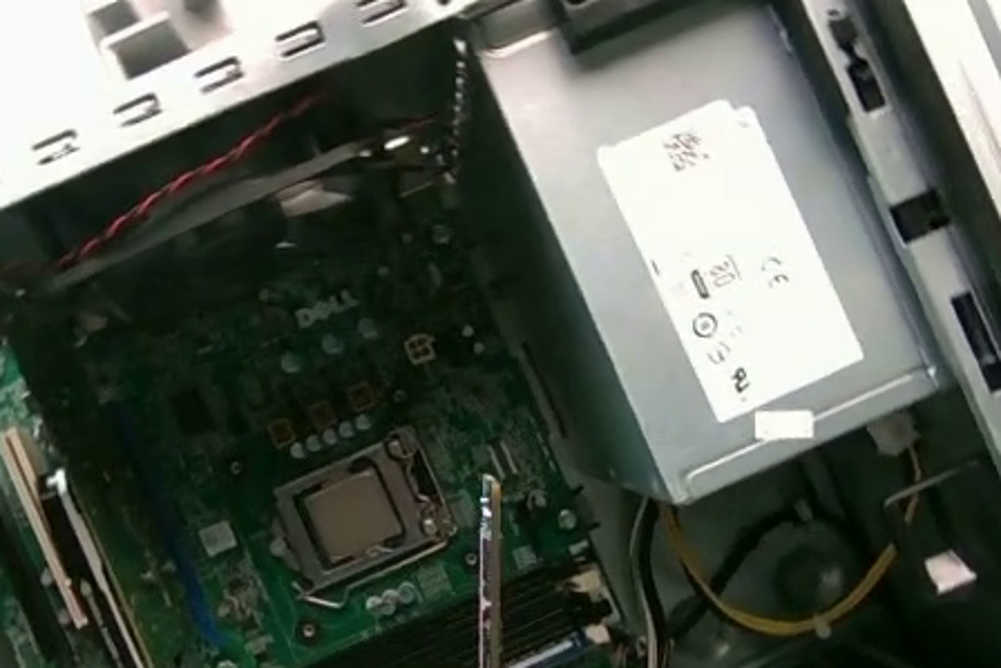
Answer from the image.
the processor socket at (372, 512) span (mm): 71
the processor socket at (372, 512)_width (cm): 4.8
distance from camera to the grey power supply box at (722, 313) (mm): 233
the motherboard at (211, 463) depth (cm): 37.4
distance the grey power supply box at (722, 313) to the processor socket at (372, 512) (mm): 182
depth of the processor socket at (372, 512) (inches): 14.5
